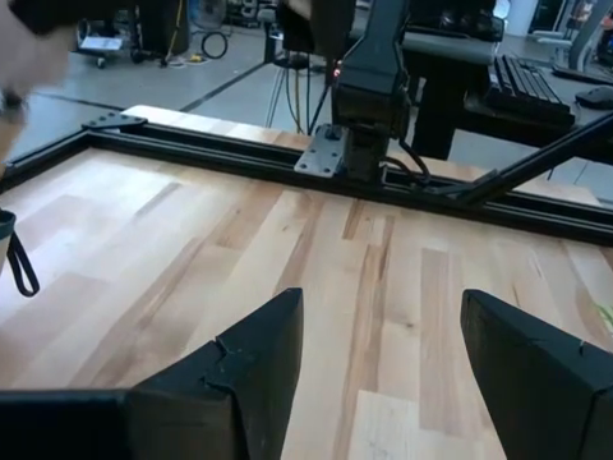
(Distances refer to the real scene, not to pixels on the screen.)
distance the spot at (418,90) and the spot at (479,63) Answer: It comes to 4.4 inches.
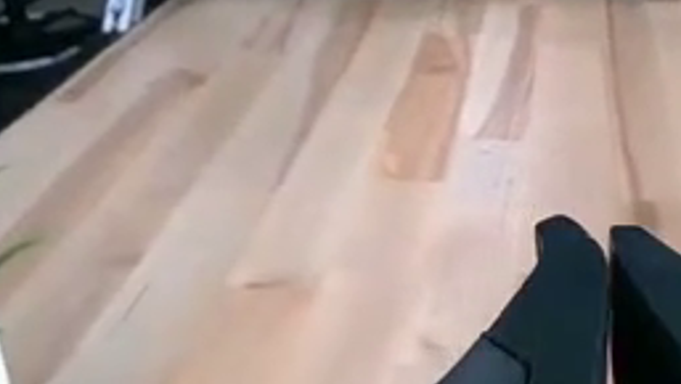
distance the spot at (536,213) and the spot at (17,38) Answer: It comes to 102.4 inches.
